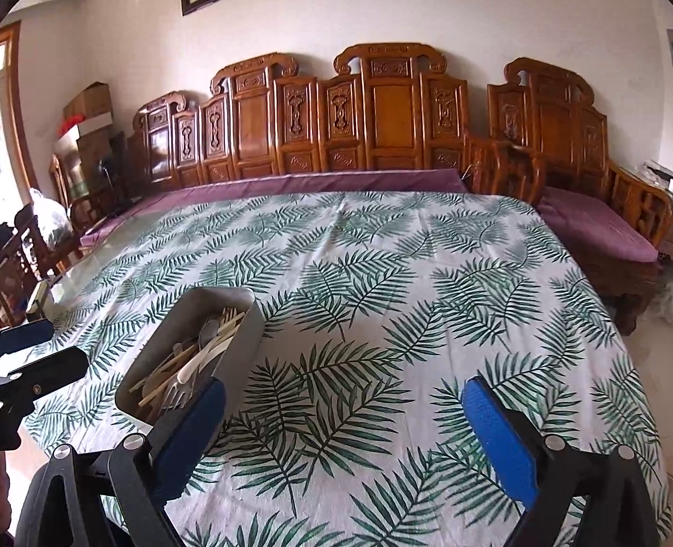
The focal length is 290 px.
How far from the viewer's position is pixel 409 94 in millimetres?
1152

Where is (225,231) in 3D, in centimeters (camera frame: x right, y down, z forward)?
(-26.4, -10.3, 66.2)

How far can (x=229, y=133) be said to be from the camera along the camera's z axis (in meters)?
1.41

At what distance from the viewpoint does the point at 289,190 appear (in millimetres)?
1178

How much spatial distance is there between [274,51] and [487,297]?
1.55m

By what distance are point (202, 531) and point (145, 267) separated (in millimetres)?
574

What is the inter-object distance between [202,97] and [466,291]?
5.775 feet

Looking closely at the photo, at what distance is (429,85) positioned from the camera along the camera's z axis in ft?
3.64

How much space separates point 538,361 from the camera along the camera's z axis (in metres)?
0.28

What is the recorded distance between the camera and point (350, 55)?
44.17 inches

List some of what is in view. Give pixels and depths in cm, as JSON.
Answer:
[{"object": "fork", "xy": [179, 392], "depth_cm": 27.3}, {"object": "carved wooden sofa", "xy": [384, 111], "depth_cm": 121.6}]

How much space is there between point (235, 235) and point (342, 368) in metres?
0.44

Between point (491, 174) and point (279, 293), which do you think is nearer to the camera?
point (279, 293)

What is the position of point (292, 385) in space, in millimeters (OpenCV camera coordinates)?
(-50, 123, 306)

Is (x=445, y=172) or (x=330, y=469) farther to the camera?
(x=445, y=172)

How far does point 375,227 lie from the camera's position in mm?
589

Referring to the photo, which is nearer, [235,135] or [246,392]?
[246,392]

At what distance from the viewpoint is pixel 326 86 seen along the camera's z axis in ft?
4.03
